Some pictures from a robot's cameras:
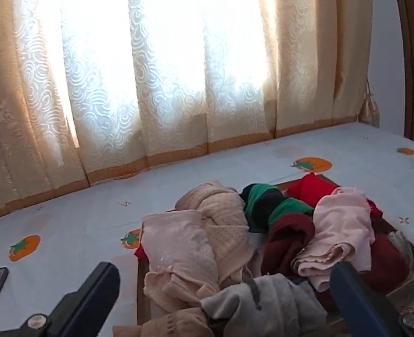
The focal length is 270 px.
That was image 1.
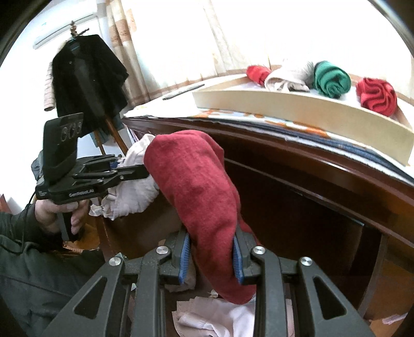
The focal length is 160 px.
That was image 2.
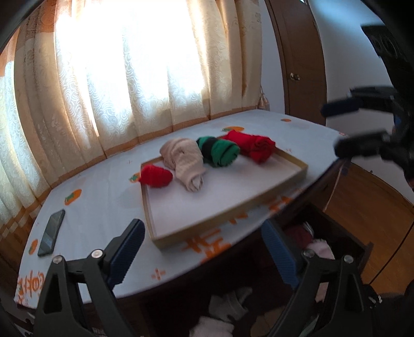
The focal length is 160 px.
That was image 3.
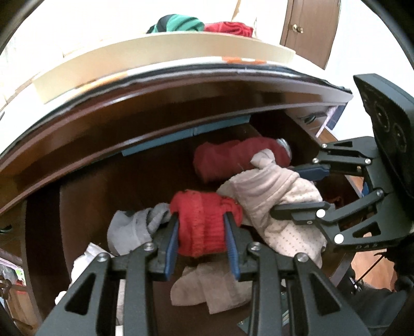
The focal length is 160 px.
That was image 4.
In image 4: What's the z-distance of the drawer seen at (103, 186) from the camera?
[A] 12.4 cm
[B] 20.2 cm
B
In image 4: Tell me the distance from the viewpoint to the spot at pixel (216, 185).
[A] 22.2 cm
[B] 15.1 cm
A
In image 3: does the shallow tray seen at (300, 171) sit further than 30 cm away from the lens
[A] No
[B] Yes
A
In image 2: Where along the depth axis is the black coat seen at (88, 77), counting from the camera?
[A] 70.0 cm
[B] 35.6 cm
A
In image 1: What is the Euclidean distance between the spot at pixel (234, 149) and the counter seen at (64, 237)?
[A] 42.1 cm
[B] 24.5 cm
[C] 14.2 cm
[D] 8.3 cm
A
